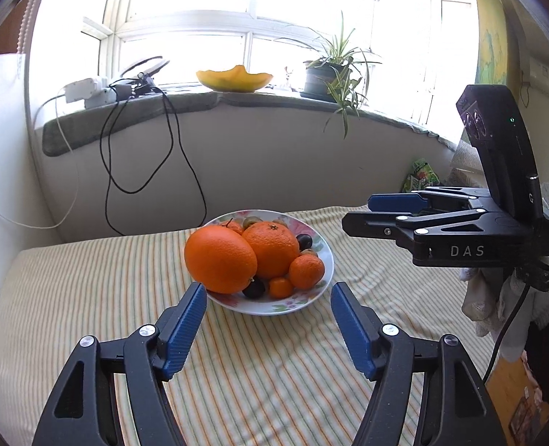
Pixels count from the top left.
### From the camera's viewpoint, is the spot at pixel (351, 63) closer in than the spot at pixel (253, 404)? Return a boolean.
false

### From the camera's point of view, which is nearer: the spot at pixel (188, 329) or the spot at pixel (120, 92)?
spot at pixel (188, 329)

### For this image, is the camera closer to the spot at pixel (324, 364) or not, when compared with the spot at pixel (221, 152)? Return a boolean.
true

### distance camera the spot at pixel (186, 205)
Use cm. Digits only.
51.0

